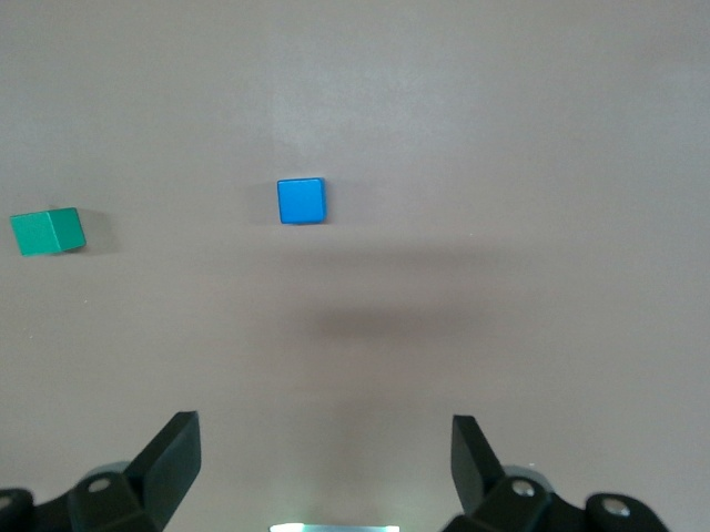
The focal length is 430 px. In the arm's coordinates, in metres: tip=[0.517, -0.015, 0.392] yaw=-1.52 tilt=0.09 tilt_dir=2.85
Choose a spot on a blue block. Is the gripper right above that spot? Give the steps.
Blue block: at (302, 196)
Where the gripper would land: (355, 253)
Error right in the picture ≈ -0.058 m
Error up in the picture ≈ 0.074 m
Picture right, in the arm's axes = (cos(yaw), sin(yaw)) = (cos(-1.52), sin(-1.52)) = (0.051, -0.999)
Picture up, in the arm's axes = (-sin(yaw), cos(yaw)) = (0.999, 0.051)
Move = error right * picture right + error up * picture up = -0.058 * (0.051, -0.999) + 0.074 * (0.999, 0.051) = (0.071, 0.062) m
New position = tip + move = (0.517, -0.015) + (0.071, 0.062) = (0.588, 0.047) m
Distance to move = sqrt(0.071^2 + 0.062^2) = 0.094 m
Lined up (within 0.02 m)? 0.094 >= 0.02, so no
